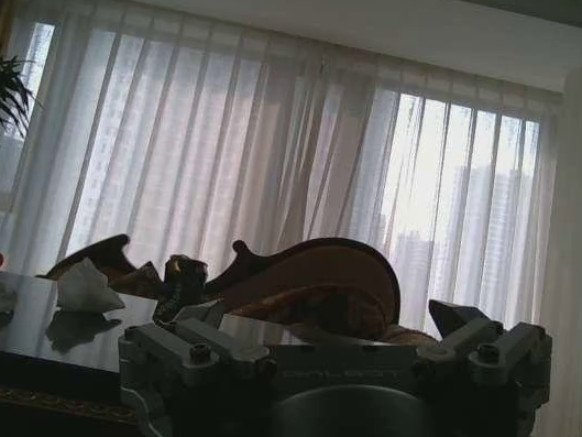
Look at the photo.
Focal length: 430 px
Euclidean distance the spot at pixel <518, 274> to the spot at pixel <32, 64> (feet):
11.0
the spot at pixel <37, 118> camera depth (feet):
8.8
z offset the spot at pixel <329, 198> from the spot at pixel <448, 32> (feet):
1.7
